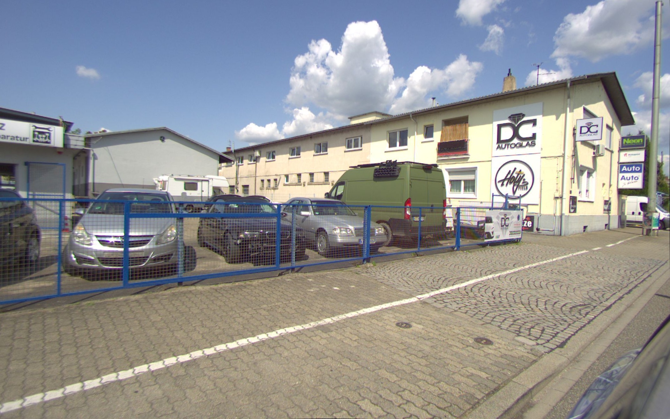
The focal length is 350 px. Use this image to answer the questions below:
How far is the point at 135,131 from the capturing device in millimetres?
30000

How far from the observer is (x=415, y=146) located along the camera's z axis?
23451 mm

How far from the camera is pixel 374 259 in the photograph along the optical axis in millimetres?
8221

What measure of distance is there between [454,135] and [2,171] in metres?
23.6

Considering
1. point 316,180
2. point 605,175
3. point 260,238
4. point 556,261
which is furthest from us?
point 316,180

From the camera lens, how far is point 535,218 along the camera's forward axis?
58.4 feet

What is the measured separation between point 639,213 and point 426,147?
1801 centimetres

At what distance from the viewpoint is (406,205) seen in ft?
33.3

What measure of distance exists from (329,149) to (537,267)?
2370 centimetres

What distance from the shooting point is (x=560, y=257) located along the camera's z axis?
31.4 feet

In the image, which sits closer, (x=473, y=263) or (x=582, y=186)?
(x=473, y=263)

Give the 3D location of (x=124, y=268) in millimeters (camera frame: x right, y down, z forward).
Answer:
(-3177, 928, 5334)

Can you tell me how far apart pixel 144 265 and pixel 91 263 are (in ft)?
2.37

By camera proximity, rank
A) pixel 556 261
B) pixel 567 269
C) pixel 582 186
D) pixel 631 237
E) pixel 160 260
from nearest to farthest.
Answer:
pixel 160 260 → pixel 567 269 → pixel 556 261 → pixel 631 237 → pixel 582 186

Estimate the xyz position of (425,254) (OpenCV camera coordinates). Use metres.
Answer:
(2.51, 1.26, 9.18)

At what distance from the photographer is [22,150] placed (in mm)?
10888

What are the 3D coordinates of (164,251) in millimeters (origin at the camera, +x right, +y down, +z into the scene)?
(-2727, 728, 5694)

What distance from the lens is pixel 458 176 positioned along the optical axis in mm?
21317

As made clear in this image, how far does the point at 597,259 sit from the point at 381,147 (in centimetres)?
1762

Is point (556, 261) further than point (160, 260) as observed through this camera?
Yes

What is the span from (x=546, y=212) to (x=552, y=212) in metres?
0.25

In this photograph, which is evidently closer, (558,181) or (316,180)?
(558,181)

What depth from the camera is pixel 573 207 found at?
1683 cm
